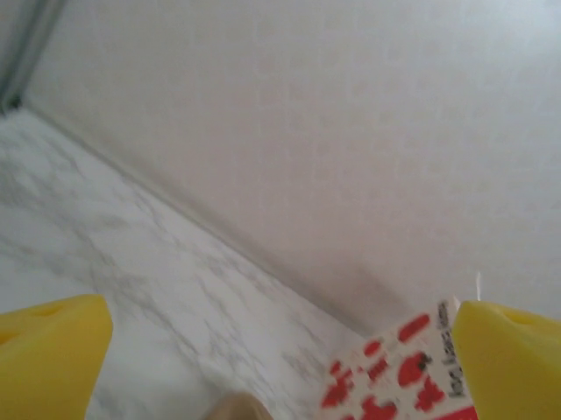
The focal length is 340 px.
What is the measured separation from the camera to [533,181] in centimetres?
58.7

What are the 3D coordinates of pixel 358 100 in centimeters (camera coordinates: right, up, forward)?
(12.2, 16.8, 53.1)

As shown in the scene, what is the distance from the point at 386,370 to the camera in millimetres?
499

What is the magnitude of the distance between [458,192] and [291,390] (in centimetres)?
44.1

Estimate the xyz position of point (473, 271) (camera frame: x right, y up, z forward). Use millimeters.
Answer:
(404, -131, 707)

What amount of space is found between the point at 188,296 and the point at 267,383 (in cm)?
18.0

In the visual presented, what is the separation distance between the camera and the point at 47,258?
1.341 ft

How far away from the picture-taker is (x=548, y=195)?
1.972 feet

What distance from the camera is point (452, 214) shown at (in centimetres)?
63.3

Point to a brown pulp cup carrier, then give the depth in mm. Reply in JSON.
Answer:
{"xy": [232, 407], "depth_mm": 381}

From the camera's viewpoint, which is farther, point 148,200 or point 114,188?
point 148,200

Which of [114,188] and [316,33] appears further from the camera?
[114,188]

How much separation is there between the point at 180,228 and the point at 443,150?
1.542ft

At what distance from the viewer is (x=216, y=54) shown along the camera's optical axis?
512mm

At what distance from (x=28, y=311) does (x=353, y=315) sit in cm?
78.7

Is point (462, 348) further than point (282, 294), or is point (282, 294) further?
point (282, 294)

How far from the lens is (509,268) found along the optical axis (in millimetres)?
698

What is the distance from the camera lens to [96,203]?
0.515 m
